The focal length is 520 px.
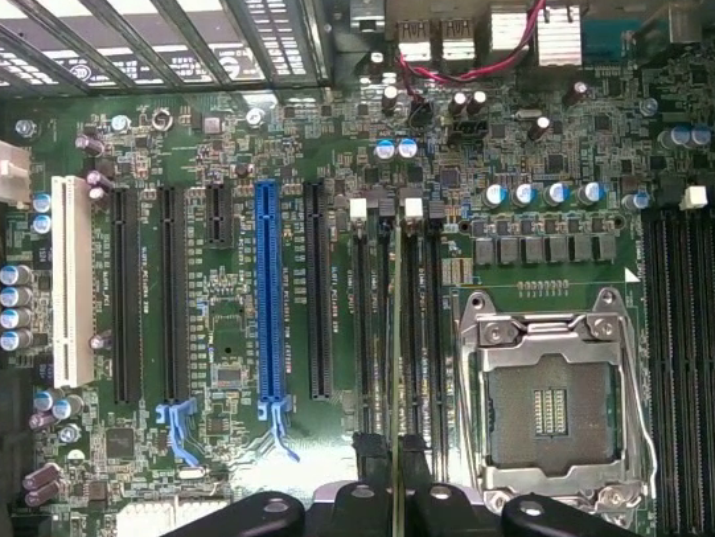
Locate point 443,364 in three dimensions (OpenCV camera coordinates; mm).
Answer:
(36, 40, 219)

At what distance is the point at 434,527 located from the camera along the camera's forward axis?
88 millimetres

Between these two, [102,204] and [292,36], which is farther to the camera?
[102,204]

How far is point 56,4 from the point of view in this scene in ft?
0.51

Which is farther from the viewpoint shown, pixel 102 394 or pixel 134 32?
pixel 102 394

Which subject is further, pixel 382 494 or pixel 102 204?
pixel 102 204

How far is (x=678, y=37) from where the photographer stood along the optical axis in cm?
19.8

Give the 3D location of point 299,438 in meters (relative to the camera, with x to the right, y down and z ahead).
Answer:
(-0.025, 0.072, 0.221)

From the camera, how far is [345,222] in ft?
0.73

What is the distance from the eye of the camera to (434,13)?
201 mm

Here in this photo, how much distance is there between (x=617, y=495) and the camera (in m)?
0.21

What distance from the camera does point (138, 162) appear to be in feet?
0.74

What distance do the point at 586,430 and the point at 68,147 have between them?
253 mm

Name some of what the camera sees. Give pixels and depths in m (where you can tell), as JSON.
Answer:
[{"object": "ram", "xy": [397, 336]}, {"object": "processor socket", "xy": [554, 392], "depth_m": 0.218}]

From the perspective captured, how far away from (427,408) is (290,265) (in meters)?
0.08

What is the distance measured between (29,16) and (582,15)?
0.646 feet

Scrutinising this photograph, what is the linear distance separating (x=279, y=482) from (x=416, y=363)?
7.7cm

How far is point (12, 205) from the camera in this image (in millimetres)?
222
